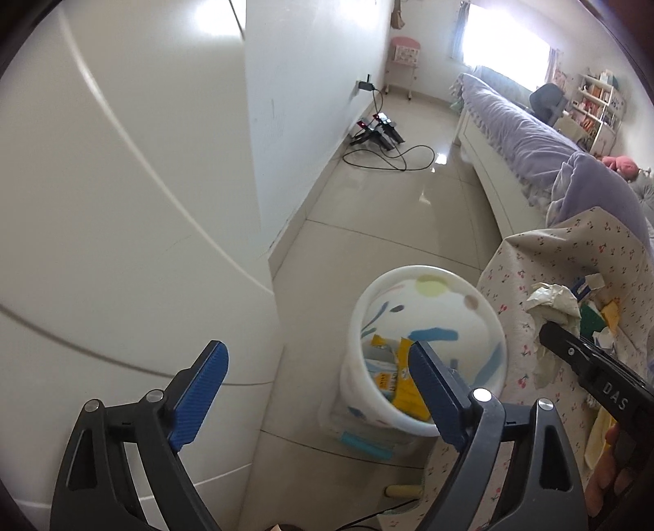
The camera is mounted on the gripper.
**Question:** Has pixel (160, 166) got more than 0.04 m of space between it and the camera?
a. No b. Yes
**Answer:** b.

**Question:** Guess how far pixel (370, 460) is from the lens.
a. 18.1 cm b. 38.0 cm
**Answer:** b.

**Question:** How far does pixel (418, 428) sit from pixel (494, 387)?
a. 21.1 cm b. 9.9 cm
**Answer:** b.

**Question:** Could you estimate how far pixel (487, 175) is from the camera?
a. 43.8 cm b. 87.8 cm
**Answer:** b.

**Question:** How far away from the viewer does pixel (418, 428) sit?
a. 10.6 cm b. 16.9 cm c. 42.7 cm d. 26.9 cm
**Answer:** b.

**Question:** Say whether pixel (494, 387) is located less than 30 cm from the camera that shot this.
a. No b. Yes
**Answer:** b.

